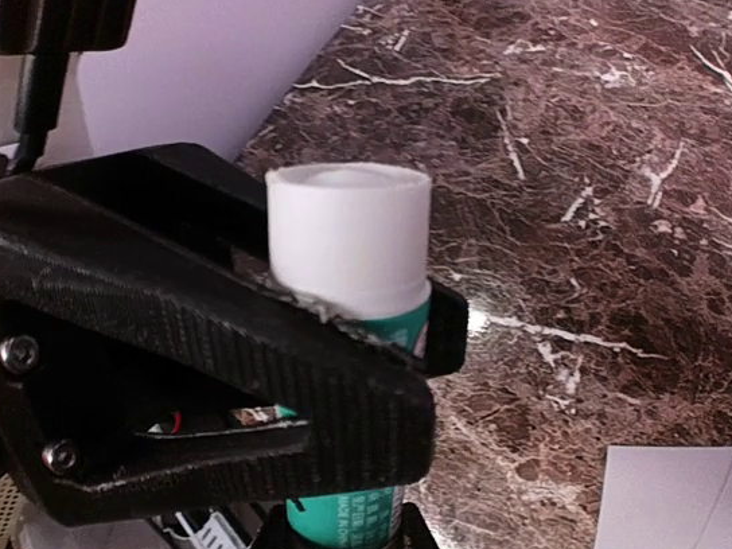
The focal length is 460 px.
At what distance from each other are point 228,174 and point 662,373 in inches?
11.63

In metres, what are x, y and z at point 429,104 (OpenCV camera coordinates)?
(0.067, -0.176, 0.453)

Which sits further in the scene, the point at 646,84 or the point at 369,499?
the point at 646,84

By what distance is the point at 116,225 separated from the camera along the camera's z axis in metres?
0.059

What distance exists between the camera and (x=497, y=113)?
408 mm

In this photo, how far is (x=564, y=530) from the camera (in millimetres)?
250

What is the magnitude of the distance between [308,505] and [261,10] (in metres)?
0.631

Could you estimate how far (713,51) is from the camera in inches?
12.41

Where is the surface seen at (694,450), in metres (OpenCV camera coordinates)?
(0.210, 0.108, 0.227)

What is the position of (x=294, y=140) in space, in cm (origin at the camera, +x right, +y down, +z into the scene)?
(-8.6, -16.2, 53.8)

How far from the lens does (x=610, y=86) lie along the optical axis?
1.176 ft

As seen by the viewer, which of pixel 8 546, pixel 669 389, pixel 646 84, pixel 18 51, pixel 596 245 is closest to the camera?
pixel 18 51

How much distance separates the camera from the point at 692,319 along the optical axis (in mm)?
262

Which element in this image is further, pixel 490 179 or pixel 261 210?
pixel 490 179

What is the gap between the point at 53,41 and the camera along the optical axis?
67 millimetres

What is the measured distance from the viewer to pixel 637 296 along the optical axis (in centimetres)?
28.8

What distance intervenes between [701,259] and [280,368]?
0.335m

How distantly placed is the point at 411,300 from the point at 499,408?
0.276m

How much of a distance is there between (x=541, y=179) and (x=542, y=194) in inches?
0.59

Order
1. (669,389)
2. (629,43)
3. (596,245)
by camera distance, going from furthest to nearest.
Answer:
(629,43)
(596,245)
(669,389)

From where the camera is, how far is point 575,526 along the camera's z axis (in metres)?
0.248

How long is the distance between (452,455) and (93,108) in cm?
52.1

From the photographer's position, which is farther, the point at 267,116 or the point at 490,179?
the point at 267,116
